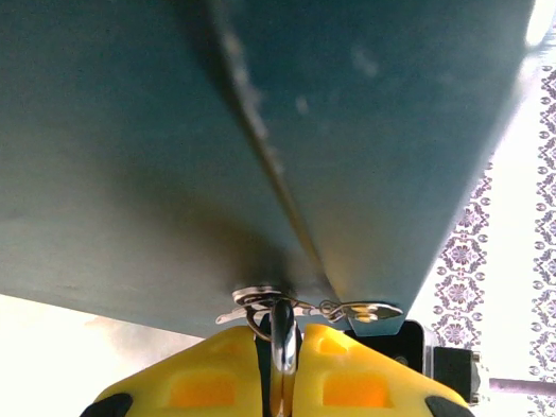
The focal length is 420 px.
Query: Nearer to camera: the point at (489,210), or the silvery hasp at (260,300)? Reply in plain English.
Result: The closer one is the silvery hasp at (260,300).
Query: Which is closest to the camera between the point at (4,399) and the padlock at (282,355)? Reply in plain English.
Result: The padlock at (282,355), by the look of it.
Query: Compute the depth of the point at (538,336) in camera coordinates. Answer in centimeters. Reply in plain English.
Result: I'd say 59.9cm.
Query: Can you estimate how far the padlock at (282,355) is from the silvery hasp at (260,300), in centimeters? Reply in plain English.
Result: Somewhere around 1.5cm.
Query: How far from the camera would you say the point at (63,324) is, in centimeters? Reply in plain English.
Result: I'd estimate 13.5cm.
